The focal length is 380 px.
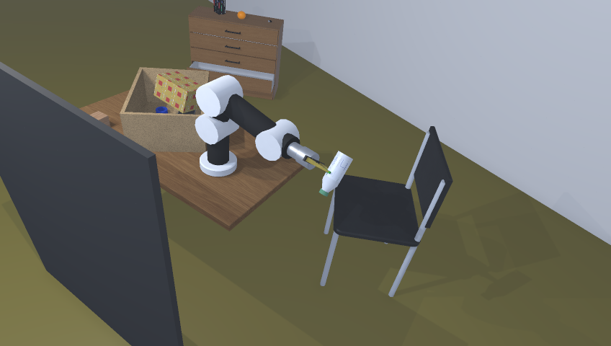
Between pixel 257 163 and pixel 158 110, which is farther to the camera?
pixel 158 110

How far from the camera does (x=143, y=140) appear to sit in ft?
4.83

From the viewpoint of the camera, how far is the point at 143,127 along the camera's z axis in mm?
1438

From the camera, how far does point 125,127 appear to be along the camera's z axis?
142.5cm

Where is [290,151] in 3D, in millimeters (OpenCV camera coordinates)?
(-50, -74, 1270)

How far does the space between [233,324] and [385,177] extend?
1.58 meters

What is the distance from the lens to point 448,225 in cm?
256.2

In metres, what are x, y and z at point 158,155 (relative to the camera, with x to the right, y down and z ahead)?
(-0.580, -0.070, 1.499)

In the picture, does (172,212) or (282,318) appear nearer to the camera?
(282,318)

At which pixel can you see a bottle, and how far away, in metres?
(335, 173), 1.173 metres

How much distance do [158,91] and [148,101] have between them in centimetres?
23.2

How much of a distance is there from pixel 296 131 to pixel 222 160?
0.32 meters

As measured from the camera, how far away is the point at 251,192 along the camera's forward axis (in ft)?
4.61

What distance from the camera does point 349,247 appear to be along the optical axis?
2299 mm

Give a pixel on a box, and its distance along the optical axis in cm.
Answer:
(176, 91), 154.6 cm

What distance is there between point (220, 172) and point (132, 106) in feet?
1.52

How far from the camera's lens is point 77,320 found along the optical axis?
5.728 ft

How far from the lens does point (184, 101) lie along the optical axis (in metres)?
1.55

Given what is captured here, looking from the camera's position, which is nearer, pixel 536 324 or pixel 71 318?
pixel 71 318
